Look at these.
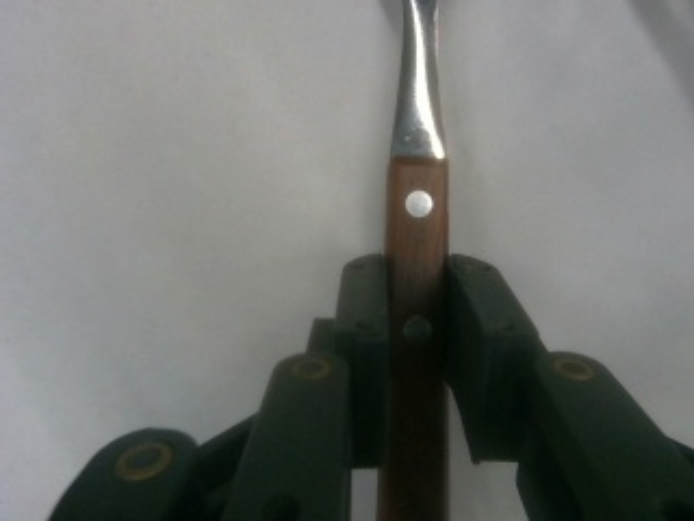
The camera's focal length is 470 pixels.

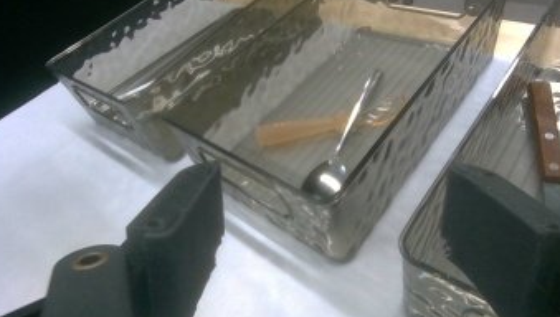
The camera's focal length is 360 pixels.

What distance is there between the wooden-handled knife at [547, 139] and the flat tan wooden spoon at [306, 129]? Around 17.9 centimeters.
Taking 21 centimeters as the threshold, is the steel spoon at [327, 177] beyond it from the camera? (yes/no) Yes.
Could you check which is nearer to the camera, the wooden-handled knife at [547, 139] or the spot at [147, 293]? The spot at [147, 293].
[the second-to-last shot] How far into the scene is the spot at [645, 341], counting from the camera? Around 11.3 centimeters.
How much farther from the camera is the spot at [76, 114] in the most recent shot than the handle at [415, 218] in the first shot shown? 34.7 centimeters.
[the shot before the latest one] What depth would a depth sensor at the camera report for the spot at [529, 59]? Around 11.5 centimeters.
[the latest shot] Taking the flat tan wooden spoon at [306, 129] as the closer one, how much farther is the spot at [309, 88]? Around 5.5 centimeters.
